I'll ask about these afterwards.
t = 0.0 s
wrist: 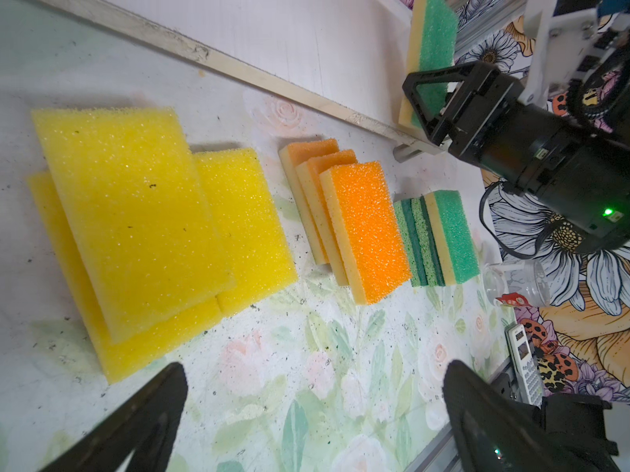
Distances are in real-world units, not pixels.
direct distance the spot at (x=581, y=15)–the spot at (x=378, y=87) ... 6.3 in
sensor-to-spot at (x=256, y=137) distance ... 10.0 in
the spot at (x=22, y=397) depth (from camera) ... 5.5 in
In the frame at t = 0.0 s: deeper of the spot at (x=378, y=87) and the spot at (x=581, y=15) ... The spot at (x=378, y=87)
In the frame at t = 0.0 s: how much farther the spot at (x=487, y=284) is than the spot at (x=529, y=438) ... 18.7 in
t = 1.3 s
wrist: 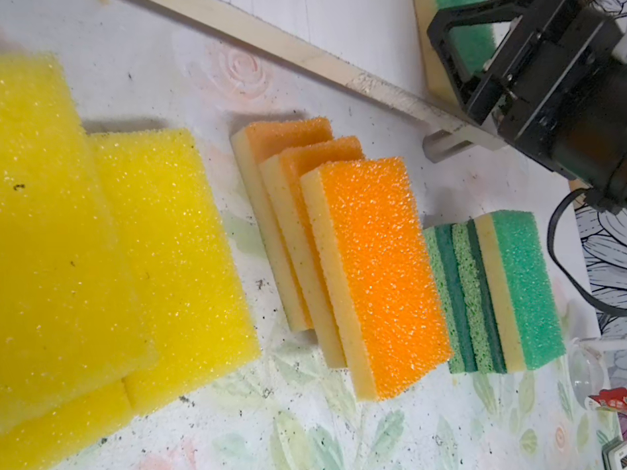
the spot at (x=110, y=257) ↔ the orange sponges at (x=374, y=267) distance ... 5.1 in
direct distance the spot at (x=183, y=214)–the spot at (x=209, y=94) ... 3.5 in
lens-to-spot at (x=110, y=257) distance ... 6.3 in
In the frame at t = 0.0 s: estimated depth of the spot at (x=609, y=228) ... 7.2 in
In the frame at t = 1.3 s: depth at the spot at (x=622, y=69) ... 9.6 in
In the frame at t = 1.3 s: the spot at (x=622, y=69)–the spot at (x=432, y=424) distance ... 9.5 in
